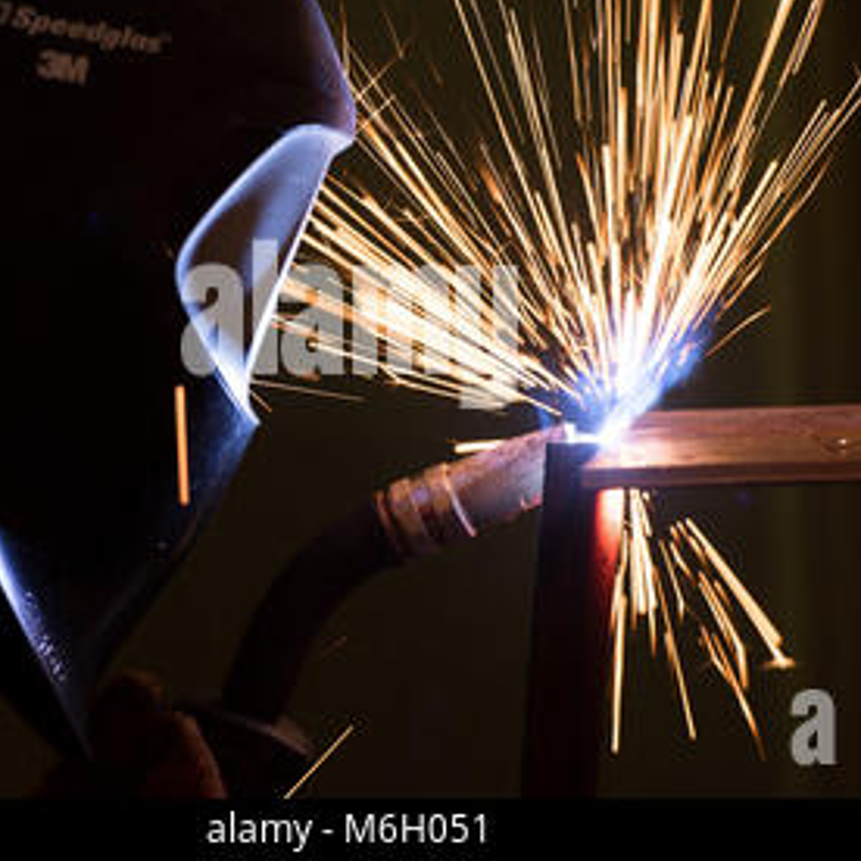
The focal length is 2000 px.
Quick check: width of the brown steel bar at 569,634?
1.2 in
